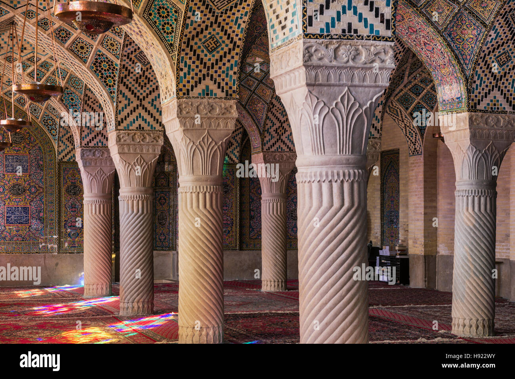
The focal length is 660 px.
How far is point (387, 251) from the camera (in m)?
14.453
